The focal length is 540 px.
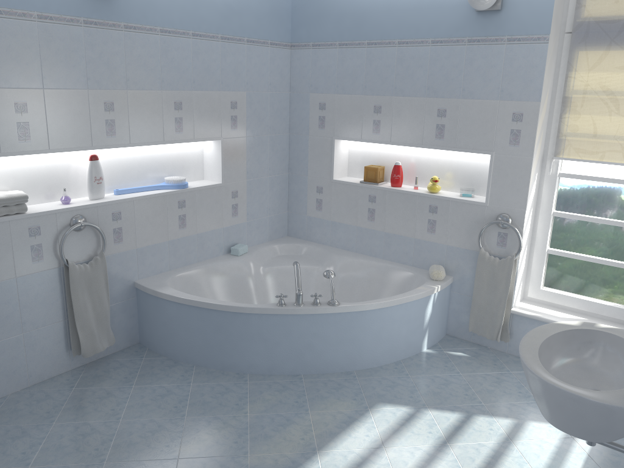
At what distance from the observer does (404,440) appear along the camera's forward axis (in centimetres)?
274

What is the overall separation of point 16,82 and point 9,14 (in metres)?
0.33

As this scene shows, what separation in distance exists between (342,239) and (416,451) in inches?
79.3

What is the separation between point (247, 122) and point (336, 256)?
124 centimetres

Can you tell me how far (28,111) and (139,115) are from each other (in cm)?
68

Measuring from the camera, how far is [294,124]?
4.45m

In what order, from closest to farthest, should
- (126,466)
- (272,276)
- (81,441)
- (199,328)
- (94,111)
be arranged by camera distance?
(126,466), (81,441), (94,111), (199,328), (272,276)

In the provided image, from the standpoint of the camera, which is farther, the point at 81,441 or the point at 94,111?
the point at 94,111

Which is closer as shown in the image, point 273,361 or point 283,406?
point 283,406

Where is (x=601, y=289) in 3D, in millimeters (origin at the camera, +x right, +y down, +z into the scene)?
(1835, 350, 3430)

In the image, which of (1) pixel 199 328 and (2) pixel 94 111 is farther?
(1) pixel 199 328

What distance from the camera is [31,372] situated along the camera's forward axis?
312cm

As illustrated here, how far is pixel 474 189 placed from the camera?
3.76 m

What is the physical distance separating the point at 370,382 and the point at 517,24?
2.33m

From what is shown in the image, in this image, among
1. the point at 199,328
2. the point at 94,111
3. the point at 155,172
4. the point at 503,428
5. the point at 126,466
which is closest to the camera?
the point at 126,466

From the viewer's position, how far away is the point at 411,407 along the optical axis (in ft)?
9.91

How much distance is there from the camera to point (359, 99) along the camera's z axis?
4.03 meters

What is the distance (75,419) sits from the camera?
2.83 m

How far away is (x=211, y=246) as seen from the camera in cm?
405

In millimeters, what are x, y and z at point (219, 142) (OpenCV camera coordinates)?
(-678, -665, 3942)

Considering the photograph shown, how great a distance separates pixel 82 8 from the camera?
2.96 metres

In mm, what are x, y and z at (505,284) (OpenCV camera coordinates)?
(1260, 331, 3521)

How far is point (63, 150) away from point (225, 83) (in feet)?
4.25
